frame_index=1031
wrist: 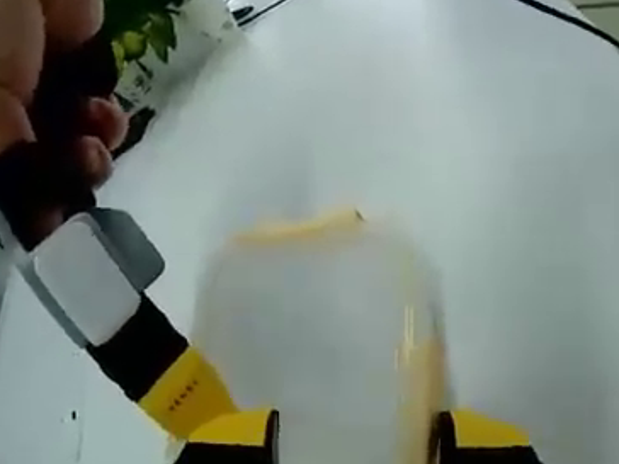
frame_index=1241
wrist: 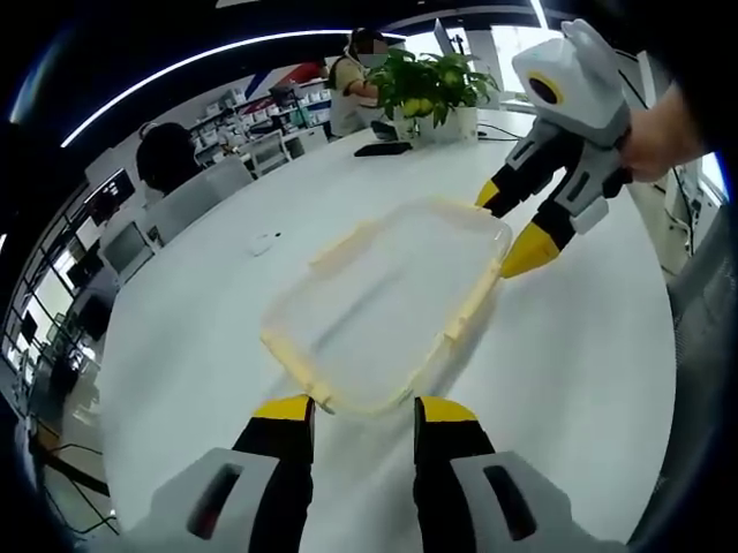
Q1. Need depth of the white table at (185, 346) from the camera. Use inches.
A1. Roughly 9.9 in from the viewpoint.

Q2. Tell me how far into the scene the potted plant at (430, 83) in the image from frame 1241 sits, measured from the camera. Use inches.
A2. That's 18.1 in.

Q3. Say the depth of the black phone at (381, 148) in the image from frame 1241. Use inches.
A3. The depth is 25.2 in.

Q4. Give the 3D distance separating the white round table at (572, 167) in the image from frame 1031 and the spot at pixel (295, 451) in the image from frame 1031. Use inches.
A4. Best guess: 9.5 in.

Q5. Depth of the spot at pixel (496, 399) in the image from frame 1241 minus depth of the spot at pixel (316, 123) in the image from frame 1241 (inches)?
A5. I'd say -142.5 in.

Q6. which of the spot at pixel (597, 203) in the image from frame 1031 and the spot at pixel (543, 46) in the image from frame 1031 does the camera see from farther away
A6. The spot at pixel (543, 46) in the image from frame 1031 is further.

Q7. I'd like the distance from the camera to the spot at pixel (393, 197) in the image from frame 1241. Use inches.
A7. I'd estimate 15.1 in.

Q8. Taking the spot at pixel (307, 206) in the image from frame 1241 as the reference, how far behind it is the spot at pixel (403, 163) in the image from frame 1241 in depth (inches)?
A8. Approximately 2.8 in.

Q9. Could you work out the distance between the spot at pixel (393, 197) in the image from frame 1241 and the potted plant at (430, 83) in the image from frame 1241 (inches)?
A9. My estimate is 16.4 in.

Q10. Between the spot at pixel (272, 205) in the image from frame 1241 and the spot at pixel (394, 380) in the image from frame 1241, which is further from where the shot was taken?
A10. The spot at pixel (272, 205) in the image from frame 1241 is the farther one.

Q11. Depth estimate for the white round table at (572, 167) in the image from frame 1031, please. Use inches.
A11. It's about 7.0 in away.

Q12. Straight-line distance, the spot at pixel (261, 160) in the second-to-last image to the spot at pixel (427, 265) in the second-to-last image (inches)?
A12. Close to 7.4 in.

